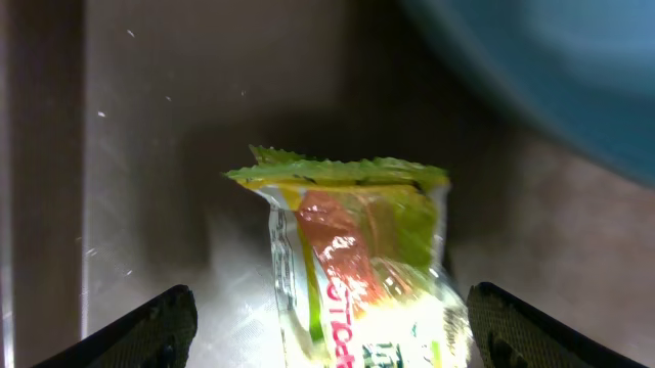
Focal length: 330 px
Prompt: Tell me if point (501, 295) is beyond 10 centimeters from the camera.
Response: no

Prompt: So how far away from us is point (521, 43) in this picture, in centimeters?
Response: roughly 10.4 centimeters

Prompt: What is the distance between the camera and point (581, 272), in centimeters?
Response: roughly 12.1 centimeters

Prompt: Can you tell if point (364, 181) is more than 20 centimeters away from the camera?
Response: no

